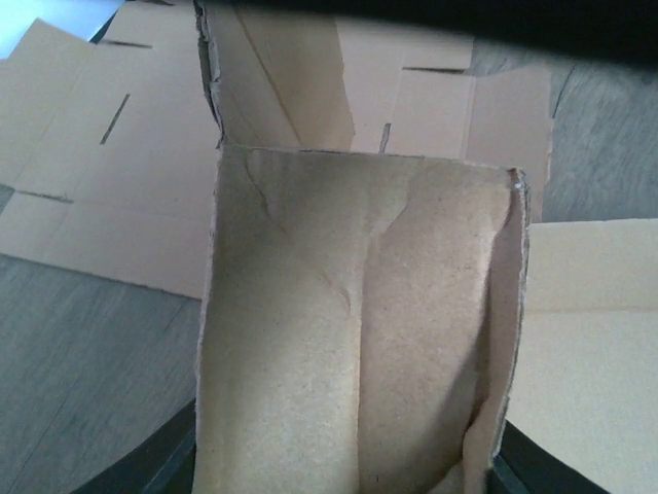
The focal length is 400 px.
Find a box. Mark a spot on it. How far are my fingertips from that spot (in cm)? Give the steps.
Where the fingertips would meet: at (335, 397), depth ≈ 9.5 cm
Box: at (364, 297), depth ≈ 6.7 cm
Ahead = object depth − fingertip depth = 6.7 − 9.5 = -2.8 cm
Right of the fingertips ≈ 0.5 cm
Down from the fingertips ≈ -2.7 cm
Total distance = √(ahead² + right² + down²) = √((-2.8)² + 0.5² + (-2.7)²) = 3.9 cm
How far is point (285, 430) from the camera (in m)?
0.07
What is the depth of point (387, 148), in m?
0.33
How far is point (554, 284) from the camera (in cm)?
25.6
